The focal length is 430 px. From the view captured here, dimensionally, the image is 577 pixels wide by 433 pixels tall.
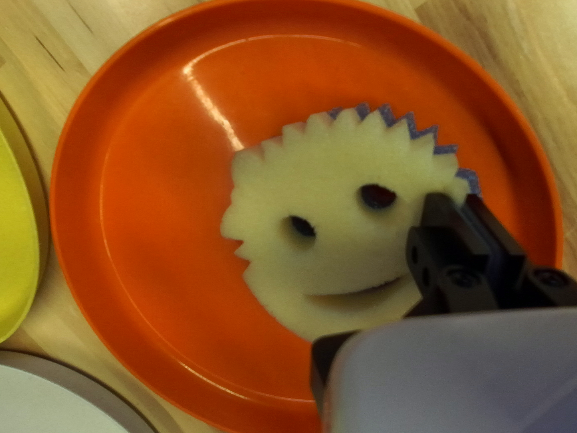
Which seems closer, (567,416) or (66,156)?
(567,416)

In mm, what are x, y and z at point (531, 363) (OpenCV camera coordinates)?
(39, 24, 70)

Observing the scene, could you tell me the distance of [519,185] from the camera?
0.189 meters

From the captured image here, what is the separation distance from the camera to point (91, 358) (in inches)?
11.85

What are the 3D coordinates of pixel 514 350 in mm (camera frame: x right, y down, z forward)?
(38, 22, 72)

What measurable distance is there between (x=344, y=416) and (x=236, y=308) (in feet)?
0.641

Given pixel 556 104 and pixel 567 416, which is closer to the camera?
pixel 567 416

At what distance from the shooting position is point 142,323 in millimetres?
270

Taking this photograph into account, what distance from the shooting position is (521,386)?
66 millimetres

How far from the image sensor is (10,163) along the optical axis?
24.1 cm

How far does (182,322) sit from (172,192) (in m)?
0.087

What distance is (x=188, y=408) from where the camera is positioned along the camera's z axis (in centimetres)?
26.2

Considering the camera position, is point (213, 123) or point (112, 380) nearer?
point (213, 123)

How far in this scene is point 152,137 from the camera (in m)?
0.220

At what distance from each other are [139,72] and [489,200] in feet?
0.568

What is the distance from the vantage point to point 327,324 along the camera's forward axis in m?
0.184

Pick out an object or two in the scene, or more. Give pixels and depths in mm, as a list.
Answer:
- red plate [151, 201]: 236 mm
- sponge [344, 177]: 155 mm

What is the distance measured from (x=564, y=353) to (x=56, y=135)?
0.806 ft
